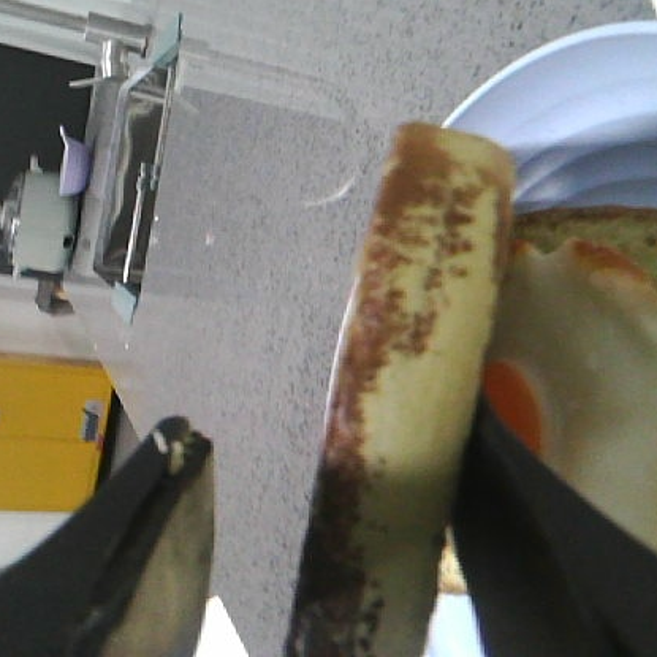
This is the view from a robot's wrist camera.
Starting from the centre of the picture, which direction leads away from the fried egg located at (x=599, y=388), left or right?
Answer: left
Are both of these false from the camera's view: 'the fried egg located at (x=599, y=388) is right of the gripper' and 'the gripper is left of the fried egg located at (x=599, y=388)'?
Answer: no
